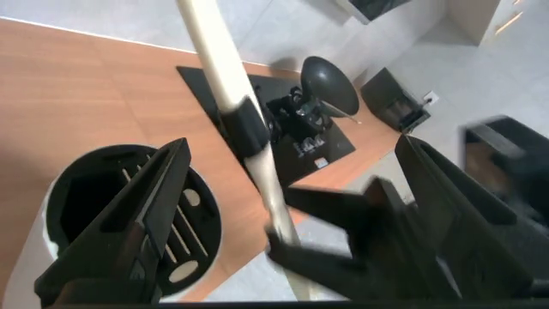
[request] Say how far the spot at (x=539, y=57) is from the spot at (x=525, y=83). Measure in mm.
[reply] 112 mm
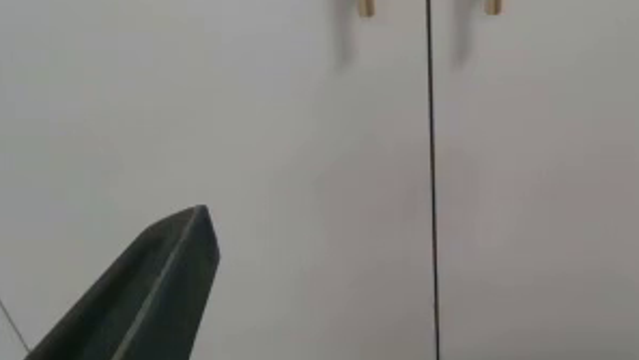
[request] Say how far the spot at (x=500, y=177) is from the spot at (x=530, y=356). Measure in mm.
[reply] 230 mm
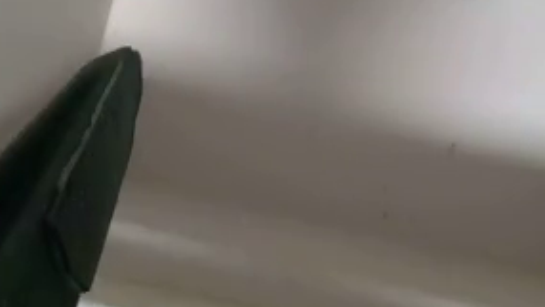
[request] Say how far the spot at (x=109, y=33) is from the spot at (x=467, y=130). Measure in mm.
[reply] 232 mm
